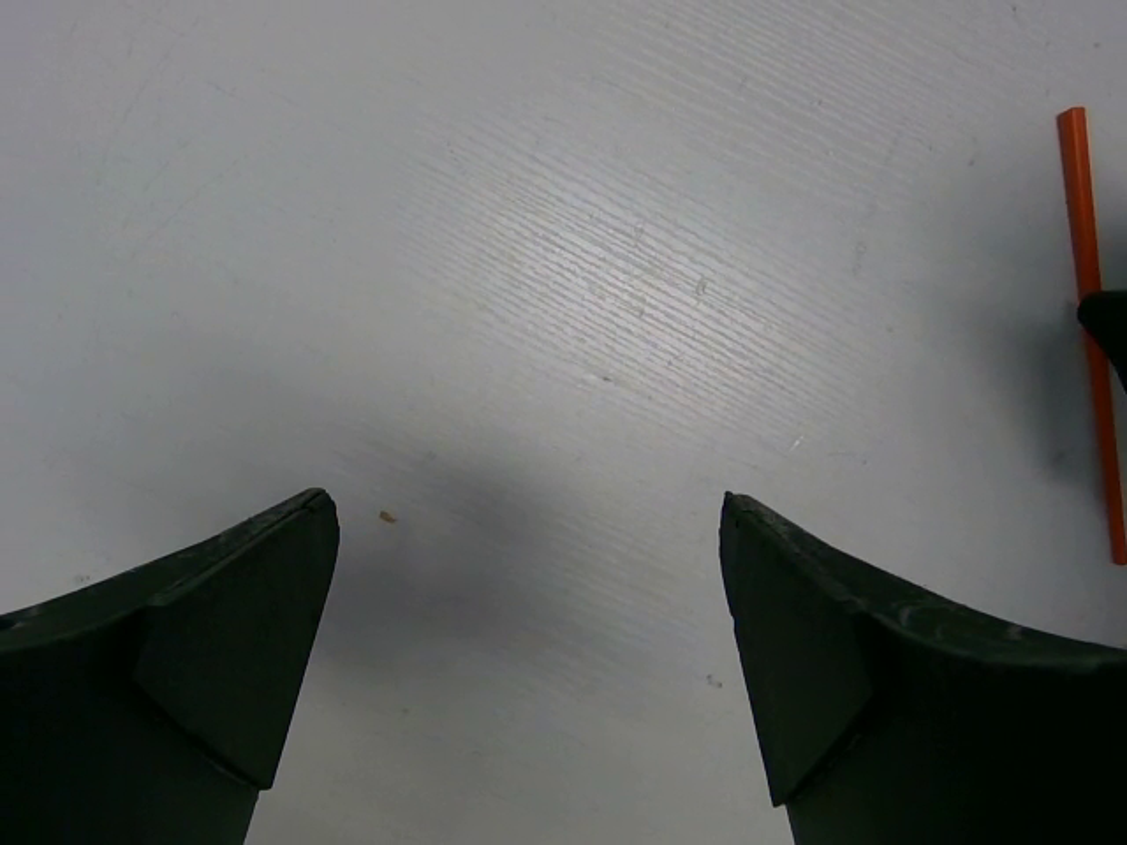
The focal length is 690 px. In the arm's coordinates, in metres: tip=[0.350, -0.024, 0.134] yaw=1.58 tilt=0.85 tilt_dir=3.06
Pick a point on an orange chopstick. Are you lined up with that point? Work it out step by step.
Orange chopstick: at (1075, 122)
Going straight down, the gripper lands at: (507, 460)
Error right in the image ≈ 0.224 m
Error up in the image ≈ 0.133 m
Image right, in the arm's axes = (cos(yaw), sin(yaw)) = (cos(1.58), sin(1.58)) = (-0.009, 1.000)
Image up, in the arm's axes = (-sin(yaw), cos(yaw)) = (-1.000, -0.009)
Move = error right × image right + error up × image up = 0.224 × (-0.009, 1.000) + 0.133 × (-1.000, -0.009) = (-0.135, 0.223) m
New position = tip + move = (0.350, -0.024) + (-0.135, 0.223) = (0.215, 0.199) m
Length of the move = √((-0.135)² + 0.223²) = 0.261 m
Lined up (within 0.02 m)? 0.261 ≥ 0.02, so no
